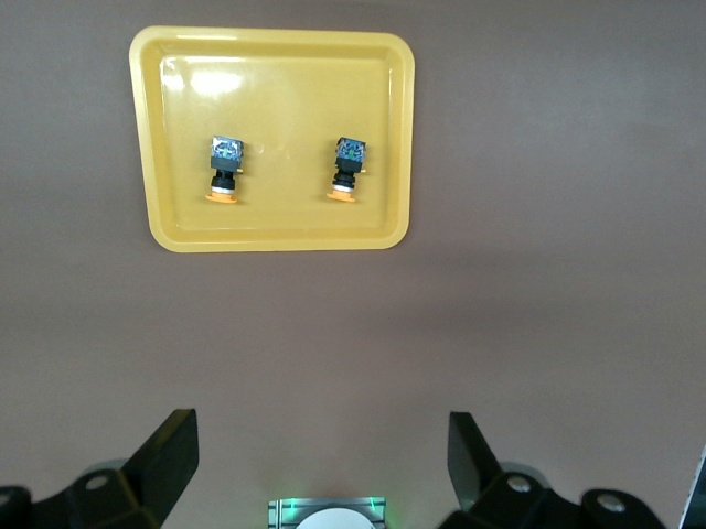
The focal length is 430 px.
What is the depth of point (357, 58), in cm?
53.6
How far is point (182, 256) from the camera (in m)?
0.581
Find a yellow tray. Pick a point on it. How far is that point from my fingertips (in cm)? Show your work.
Where the fingertips would meet: at (327, 421), depth ≈ 16.4 cm
Yellow tray: at (285, 93), depth ≈ 54.0 cm
Ahead = object depth - fingertip depth = 54.0 - 16.4 = 37.6 cm
Right of the fingertips ≈ -7.9 cm
Down from the fingertips ≈ -28.0 cm
Straight-line distance = √(ahead² + right² + down²) = √(37.6² + (-7.9)² + (-28.0)²) = 47.5 cm
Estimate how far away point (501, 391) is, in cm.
68.6
